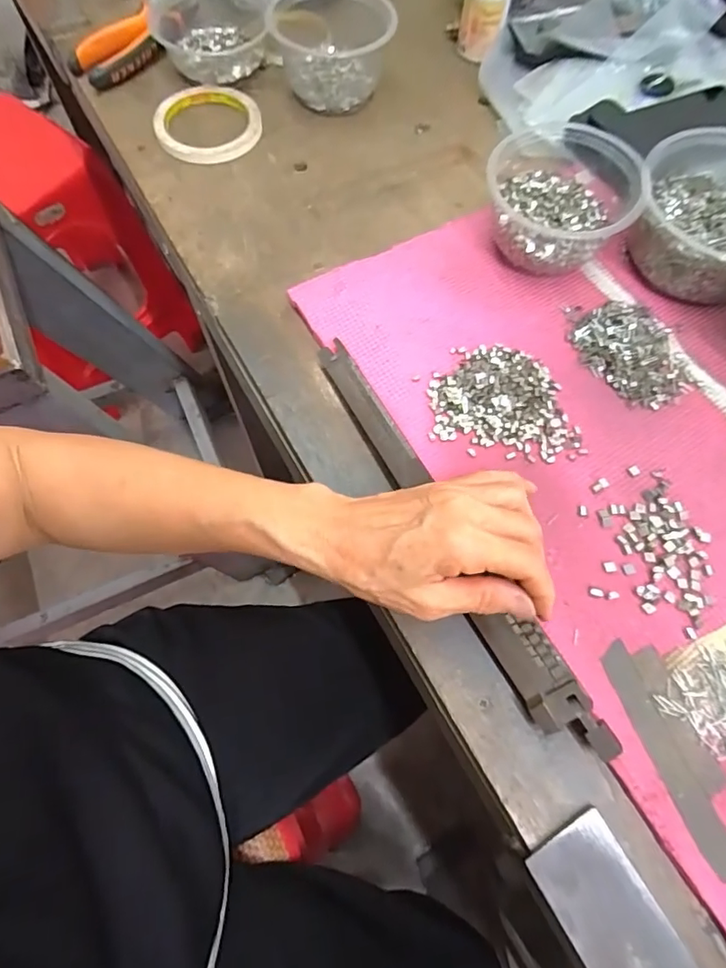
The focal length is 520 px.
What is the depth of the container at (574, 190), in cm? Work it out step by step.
Edges: (490, 199), (643, 199)
True span ≈ 12.2 cm
Span in pixels = 643 − 490 = 153 px
Distance from the camera = focal length × true span ÷ span in pixels = 520 × 12.2 ÷ 153 = 41.5 cm
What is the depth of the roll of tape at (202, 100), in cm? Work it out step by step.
Edges: (152, 125), (262, 125)
True span ≈ 10.4 cm
Span in pixels = 262 − 152 = 110 px
Distance from the camera = focal length × true span ÷ span in pixels = 520 × 10.4 ÷ 110 = 49.2 cm
